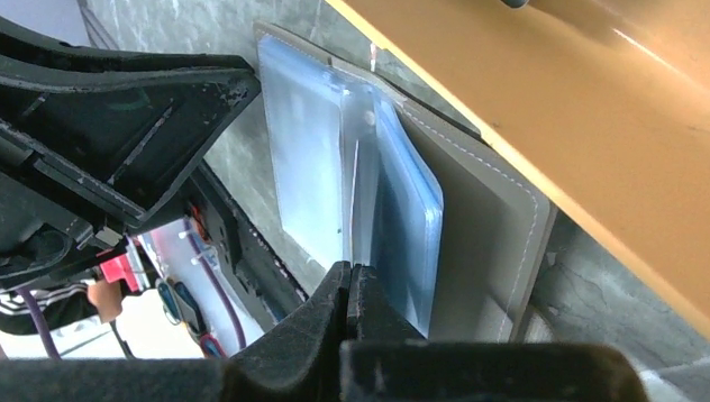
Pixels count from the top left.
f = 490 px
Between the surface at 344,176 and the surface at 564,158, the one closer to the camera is the surface at 564,158.
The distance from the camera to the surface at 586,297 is 126 millimetres.
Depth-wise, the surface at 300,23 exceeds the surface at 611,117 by 114 millimetres.
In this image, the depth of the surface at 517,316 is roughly 143 millimetres.
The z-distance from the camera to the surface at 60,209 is 206 millimetres.
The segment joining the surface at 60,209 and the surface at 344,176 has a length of 120 millimetres.
